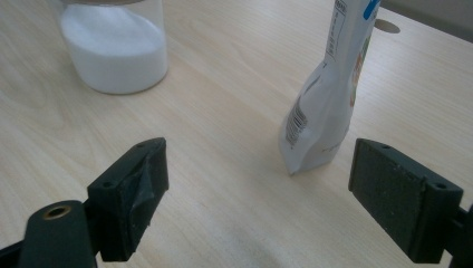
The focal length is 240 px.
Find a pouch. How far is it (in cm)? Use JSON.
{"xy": [326, 106], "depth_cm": 13.7}
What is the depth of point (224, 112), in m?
0.21
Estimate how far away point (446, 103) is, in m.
0.26
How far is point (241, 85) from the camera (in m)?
0.24
